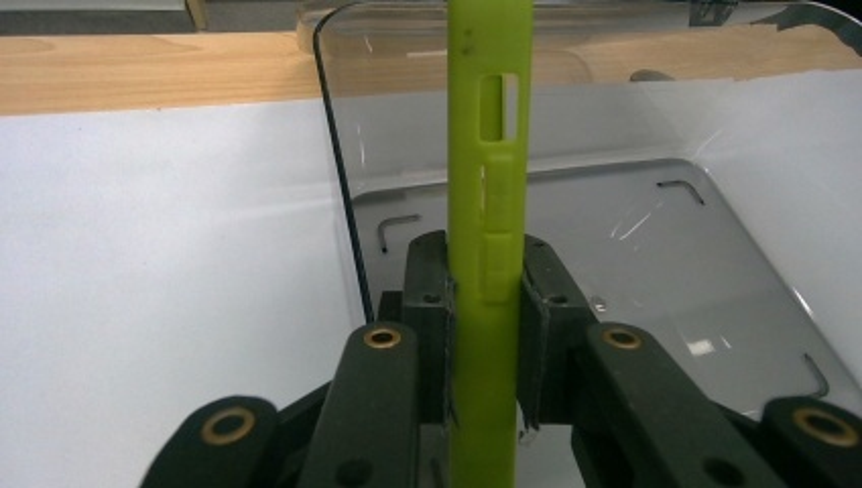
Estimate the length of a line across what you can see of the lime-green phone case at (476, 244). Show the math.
Physical size ~ 1.5 cm
Endpoints: (448, 244), (523, 244)
Size in pixels = 523 - 448 = 75 px
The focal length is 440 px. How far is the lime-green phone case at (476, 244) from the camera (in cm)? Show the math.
Depth = focal length * physical size / size in pixels = 440 * 1.5 / 75 = 8.8 cm
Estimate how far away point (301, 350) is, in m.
0.180
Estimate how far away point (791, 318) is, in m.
0.220
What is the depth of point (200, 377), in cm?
16.9
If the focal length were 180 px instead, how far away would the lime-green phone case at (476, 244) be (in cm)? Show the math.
Depth = focal length * physical size / size in pixels = 180 * 1.5 / 75 = 3.6 cm
